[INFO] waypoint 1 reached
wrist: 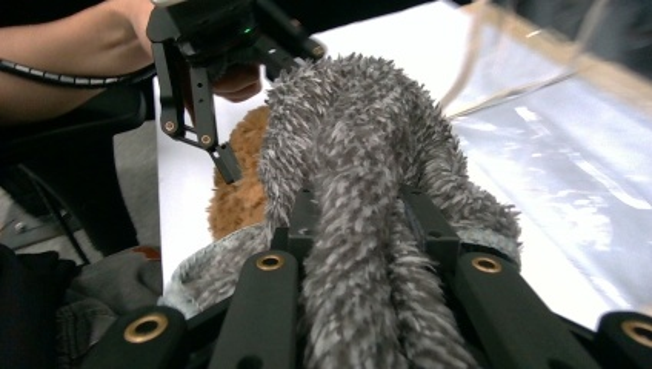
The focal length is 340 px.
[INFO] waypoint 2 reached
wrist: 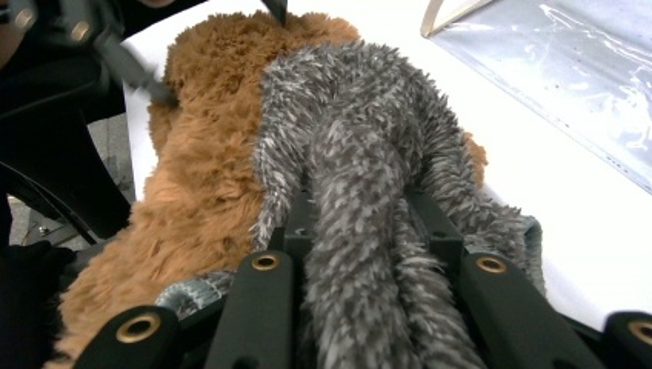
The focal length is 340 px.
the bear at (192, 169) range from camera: 142 mm
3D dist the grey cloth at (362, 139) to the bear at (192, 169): 86 mm
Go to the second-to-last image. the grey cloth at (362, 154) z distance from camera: 88 mm
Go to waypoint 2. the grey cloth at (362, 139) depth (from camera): 86 mm
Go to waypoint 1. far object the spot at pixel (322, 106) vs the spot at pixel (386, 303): the spot at pixel (322, 106)
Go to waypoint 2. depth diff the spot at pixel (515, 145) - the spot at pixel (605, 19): -50 mm
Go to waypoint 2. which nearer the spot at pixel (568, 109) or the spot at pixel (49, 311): the spot at pixel (568, 109)
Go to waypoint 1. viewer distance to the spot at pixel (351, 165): 86 mm
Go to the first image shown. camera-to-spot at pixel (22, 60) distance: 309 mm
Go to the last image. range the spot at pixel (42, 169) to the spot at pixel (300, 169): 441 mm
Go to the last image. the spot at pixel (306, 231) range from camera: 80 mm
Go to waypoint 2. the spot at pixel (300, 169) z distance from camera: 105 mm
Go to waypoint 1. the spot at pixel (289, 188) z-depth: 105 mm
